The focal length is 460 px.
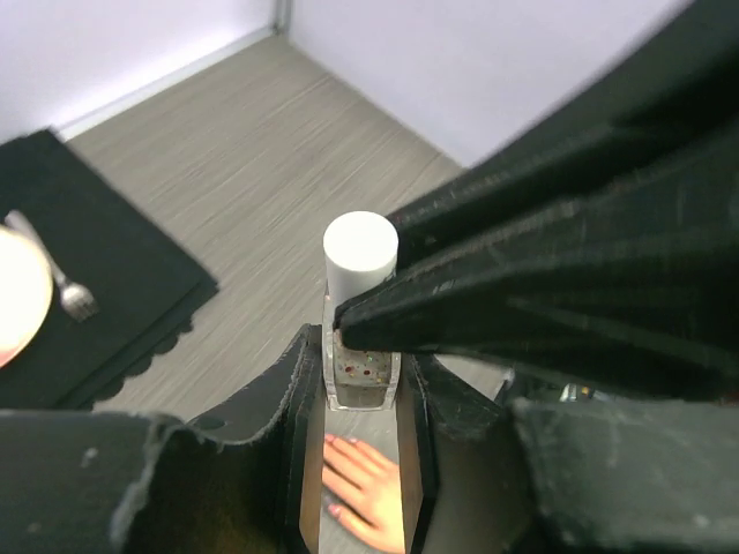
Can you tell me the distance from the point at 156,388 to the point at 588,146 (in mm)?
539

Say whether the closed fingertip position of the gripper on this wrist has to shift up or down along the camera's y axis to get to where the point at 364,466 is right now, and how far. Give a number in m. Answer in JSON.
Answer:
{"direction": "down", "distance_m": 0.194}

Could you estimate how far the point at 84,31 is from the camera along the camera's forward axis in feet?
1.974

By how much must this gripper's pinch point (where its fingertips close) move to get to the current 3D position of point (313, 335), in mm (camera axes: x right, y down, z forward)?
(-14, -1, -13)

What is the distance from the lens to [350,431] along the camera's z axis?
0.549 meters

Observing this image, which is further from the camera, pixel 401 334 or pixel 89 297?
pixel 89 297

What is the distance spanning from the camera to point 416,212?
0.334ft

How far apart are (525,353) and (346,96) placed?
830 millimetres

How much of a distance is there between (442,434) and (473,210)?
49 millimetres

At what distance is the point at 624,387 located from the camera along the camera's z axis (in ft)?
0.323

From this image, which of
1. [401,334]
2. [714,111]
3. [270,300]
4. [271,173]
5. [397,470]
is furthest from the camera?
[271,173]

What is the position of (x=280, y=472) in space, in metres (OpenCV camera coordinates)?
(-0.013, 0.028, 0.065)

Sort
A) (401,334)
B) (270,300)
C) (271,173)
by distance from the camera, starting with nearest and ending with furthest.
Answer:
(401,334) < (270,300) < (271,173)

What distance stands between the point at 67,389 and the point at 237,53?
0.637 meters

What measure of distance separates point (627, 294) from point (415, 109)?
2.772ft

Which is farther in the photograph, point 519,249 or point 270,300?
point 270,300

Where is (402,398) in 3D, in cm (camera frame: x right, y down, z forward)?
(0.8, 2.9, 10.9)

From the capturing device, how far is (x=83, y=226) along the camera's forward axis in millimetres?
576

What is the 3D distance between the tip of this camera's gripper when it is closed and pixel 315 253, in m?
0.517

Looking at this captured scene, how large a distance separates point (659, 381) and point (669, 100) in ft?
0.181

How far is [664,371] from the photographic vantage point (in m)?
0.090

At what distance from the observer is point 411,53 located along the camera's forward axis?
793mm

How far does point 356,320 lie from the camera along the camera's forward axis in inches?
4.03

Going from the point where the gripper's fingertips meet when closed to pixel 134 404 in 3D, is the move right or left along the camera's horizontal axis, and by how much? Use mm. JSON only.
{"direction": "left", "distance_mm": 260}

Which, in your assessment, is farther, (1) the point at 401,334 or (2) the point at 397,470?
(2) the point at 397,470

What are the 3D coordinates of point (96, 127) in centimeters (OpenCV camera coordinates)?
(-40.6, -22.5, 66.4)

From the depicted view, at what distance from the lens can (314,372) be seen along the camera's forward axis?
0.108 m
